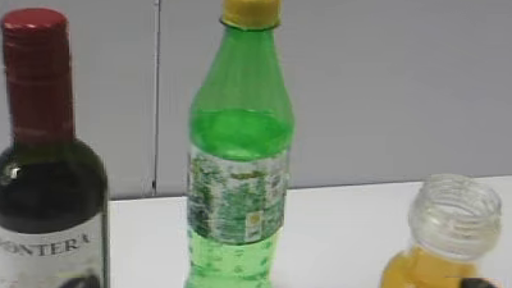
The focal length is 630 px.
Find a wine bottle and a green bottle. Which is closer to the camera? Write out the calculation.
Wine bottle: at (48, 190), depth ~ 32.4 cm
Green bottle: at (240, 177), depth ~ 36.0 cm
Comparison: 32.4 < 36.0
Answer: wine bottle
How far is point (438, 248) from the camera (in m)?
0.275
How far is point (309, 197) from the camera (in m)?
0.625
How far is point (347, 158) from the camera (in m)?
0.636
